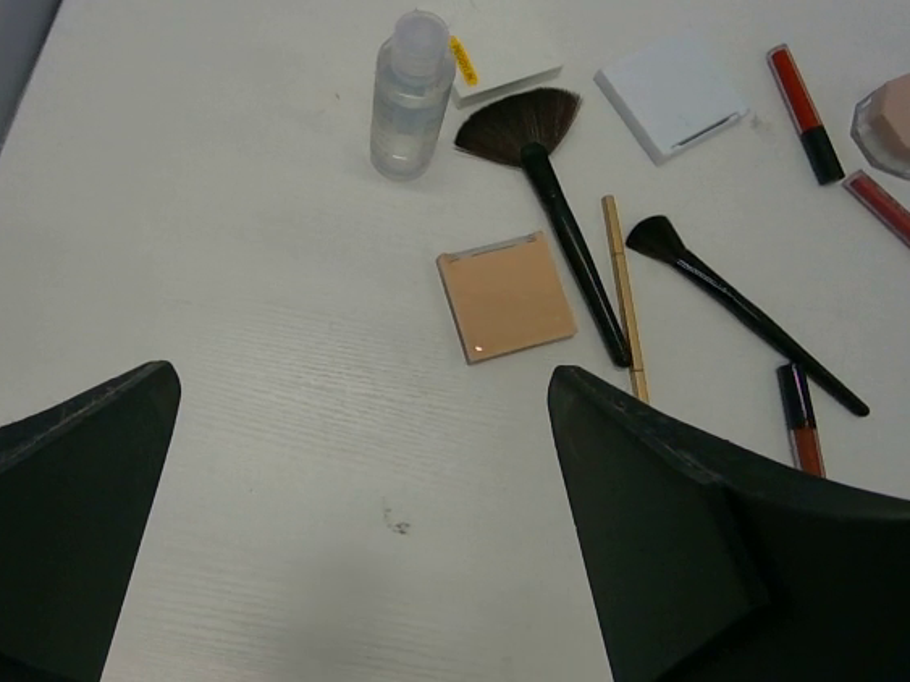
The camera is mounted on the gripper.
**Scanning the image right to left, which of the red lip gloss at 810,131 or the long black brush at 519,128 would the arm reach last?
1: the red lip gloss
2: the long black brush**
2

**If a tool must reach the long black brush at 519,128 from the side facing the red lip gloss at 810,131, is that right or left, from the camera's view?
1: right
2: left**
1

